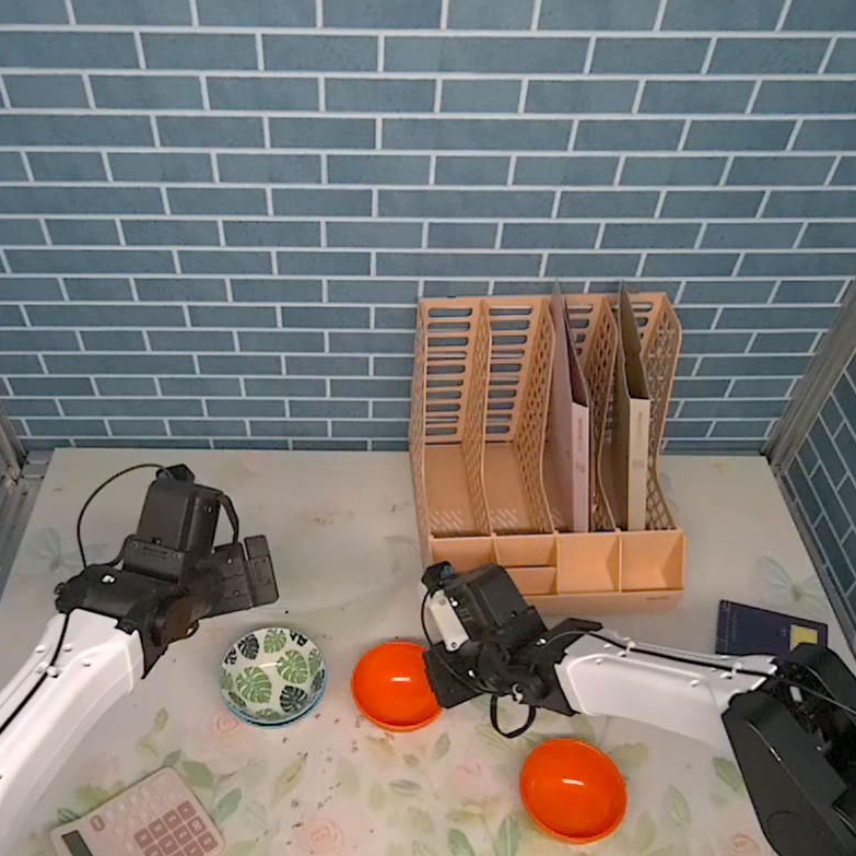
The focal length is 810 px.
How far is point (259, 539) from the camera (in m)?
0.78
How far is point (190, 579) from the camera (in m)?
0.68
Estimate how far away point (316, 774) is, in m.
0.92
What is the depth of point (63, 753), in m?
0.51
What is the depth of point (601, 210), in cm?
96.3
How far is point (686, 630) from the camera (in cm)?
104.3
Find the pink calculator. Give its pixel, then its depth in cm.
(120, 851), 83.9 cm
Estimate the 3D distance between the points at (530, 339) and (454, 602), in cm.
47.1
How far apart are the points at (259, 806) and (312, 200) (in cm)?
70.1
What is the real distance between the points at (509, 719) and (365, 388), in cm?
51.1
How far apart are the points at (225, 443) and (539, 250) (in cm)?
55.2
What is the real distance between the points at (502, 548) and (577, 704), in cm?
38.0
